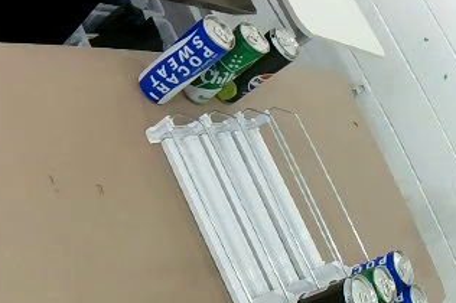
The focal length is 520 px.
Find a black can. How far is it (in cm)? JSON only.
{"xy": [282, 41], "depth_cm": 71.1}
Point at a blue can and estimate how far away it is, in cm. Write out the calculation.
Position in the image: (208, 39)
Edge pixels: (173, 45), (198, 75)
Size in the image = sqrt((198 - 173)^2 + (75 - 45)^2) = 39 px
Actual size ≈ 4.9 cm
Distance from the camera = focal length * actual size / size in the image = 520 * 4.9 / 39 = 65.3 cm
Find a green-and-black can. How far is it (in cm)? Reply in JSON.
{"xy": [250, 46], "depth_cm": 65.0}
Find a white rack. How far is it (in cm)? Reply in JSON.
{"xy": [270, 257], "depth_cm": 70.1}
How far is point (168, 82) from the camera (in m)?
0.644
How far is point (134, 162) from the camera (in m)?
0.598
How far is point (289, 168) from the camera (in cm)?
84.7
